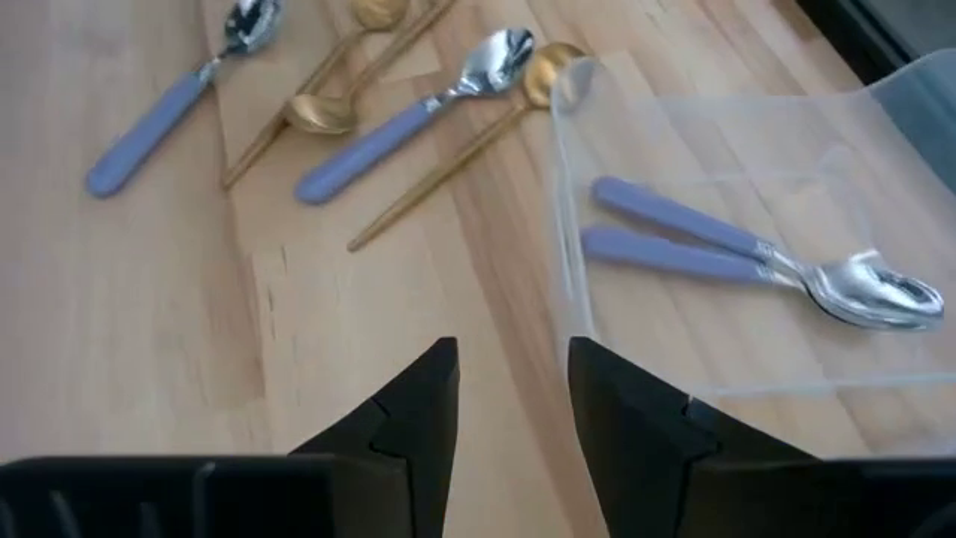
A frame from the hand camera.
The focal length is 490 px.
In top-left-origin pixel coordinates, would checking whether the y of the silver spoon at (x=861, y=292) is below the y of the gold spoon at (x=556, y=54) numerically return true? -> no
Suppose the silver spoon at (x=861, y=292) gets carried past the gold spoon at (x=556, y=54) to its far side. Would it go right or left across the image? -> left
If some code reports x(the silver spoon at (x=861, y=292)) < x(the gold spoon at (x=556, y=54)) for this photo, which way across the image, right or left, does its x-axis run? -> left
